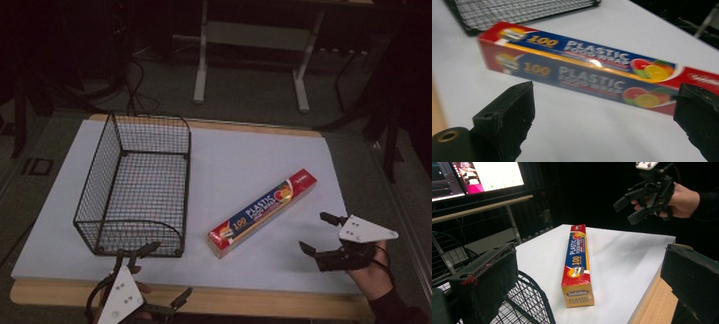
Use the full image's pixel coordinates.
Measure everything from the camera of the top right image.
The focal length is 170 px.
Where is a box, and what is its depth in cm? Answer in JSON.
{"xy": [598, 71], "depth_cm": 21.3}
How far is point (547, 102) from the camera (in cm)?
22.7
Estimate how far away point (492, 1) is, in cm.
38.2
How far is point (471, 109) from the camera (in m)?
0.204
